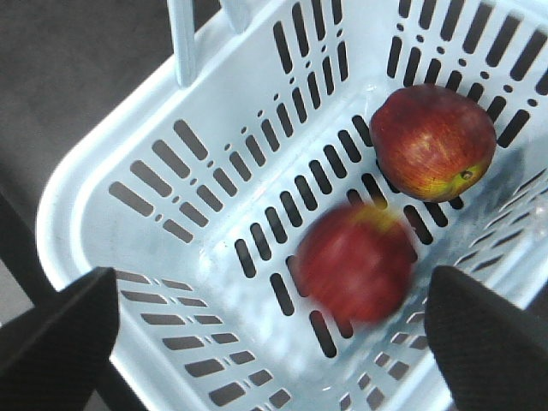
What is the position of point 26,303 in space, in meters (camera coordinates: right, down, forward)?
(-0.176, 0.079, 0.302)

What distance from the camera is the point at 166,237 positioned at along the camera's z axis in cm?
29.5

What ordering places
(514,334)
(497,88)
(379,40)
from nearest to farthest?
1. (514,334)
2. (497,88)
3. (379,40)

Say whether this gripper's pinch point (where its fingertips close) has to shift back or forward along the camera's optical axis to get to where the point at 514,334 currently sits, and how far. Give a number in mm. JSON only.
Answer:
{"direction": "back", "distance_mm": 36}

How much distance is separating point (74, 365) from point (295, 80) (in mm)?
237

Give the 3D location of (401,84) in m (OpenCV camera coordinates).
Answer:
(0.099, -0.086, 0.340)

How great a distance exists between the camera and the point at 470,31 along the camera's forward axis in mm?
273

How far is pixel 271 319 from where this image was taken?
32.5cm

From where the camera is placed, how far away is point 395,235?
0.284 meters

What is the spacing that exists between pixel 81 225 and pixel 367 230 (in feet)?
0.558

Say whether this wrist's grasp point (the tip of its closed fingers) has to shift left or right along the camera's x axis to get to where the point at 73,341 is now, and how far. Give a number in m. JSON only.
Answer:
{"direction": "left", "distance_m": 0.045}

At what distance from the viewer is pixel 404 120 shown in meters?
0.285

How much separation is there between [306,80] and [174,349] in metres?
0.196

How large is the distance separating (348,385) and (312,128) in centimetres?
19.2

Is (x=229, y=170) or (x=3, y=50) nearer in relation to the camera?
(x=229, y=170)

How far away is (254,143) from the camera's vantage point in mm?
312

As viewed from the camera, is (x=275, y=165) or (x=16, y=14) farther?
(x=16, y=14)

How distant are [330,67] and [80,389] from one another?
26.8 cm

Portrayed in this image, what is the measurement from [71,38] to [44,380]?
47.7 centimetres

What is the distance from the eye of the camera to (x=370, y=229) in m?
0.280

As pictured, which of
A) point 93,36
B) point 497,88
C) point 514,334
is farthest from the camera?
point 93,36

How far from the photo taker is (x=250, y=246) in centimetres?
34.5

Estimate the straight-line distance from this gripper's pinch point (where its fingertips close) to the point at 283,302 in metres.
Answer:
0.216

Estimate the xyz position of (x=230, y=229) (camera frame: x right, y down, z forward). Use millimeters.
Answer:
(-37, 30, 347)

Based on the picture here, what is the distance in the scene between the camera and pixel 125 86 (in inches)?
17.21

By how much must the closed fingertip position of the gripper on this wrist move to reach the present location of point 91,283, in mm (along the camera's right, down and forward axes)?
(-45, -8, -17)

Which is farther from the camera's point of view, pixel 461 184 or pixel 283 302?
pixel 283 302
